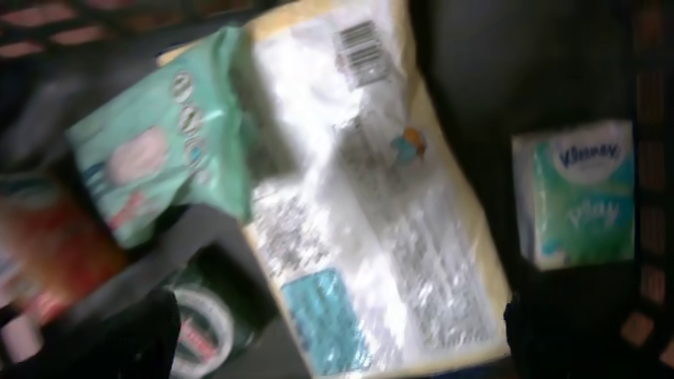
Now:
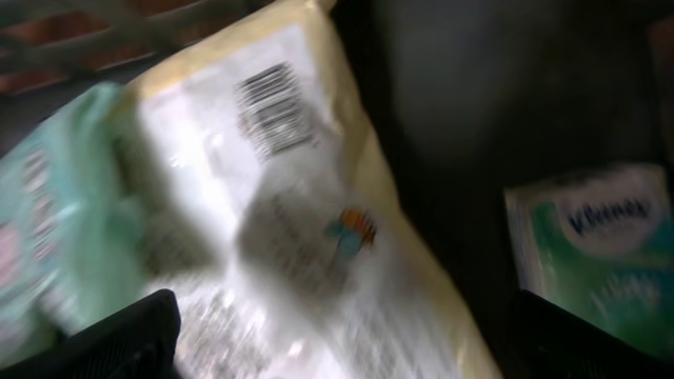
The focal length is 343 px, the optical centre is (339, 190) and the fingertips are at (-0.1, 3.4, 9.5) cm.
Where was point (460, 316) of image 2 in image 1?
[478, 216]
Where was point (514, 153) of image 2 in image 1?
[523, 107]
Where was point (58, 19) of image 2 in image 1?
out of view
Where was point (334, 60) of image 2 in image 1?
[405, 21]
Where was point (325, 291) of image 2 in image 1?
[382, 191]
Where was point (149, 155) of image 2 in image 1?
[258, 83]
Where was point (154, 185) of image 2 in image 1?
[260, 106]
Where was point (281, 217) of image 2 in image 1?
[359, 132]
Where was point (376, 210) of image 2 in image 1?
[426, 132]
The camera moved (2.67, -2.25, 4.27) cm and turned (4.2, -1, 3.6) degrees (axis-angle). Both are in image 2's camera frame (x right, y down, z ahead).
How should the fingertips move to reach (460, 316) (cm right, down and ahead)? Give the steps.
In image 1: (478, 216)
Lens distortion: small
Without the rotation = (478, 216) rotated by (-4.2, 1, -3.6) degrees = (488, 233)
Parallax in y = 233 - 316 = -83 px
Pixels from centre = 233 - 190 = 43 px
Depth = (focal length * move down - pixels from centre * move ahead) / parallax = (343 * (-2.25) - 43 * 4.27) / (-83) = (-771.75 - 183.61) / (-83) = -955.36 / (-83) = 11.5 cm
Right of the camera = (x - centre x) * depth / focal length = (460 - 339) * 11.5 / 343 = 4.1 cm
Down from the camera = (y - centre y) * depth / focal length = (316 - 190) * 11.5 / 343 = 4.2 cm
From the fingertips = (right, down, depth) - fingertips = (4.1, 4.2, 11.5) - (-0.1, 3.4, 9.5) = (4.2, 0.8, 2.0) cm
Would closing now pinch that exact spot? maybe
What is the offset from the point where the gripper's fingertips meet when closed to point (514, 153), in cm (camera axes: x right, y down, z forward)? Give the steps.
In image 1: (523, 107)
Lens distortion: small
Without the rotation = (523, 107) rotated by (-4.2, 1, -3.6) degrees = (523, 121)
Parallax in y = 121 - 153 = -32 px
Pixels from centre = 121 - 190 = -69 px
Depth = (focal length * move down - pixels from centre * move ahead) / parallax = (343 * (-2.25) - (-69) * 4.27) / (-32) = (-771.75 - (-294.63)) / (-32) = -477.12 / (-32) = 14.9 cm
Right of the camera = (x - centre x) * depth / focal length = (514 - 339) * 14.9 / 343 = 7.6 cm
Down from the camera = (y - centre y) * depth / focal length = (153 - 190) * 14.9 / 343 = -1.6 cm
From the fingertips = (right, down, depth) - fingertips = (7.6, -1.6, 14.9) - (-0.1, 3.4, 9.5) = (7.7, -5.0, 5.4) cm
Would closing now pinch that exact spot? no
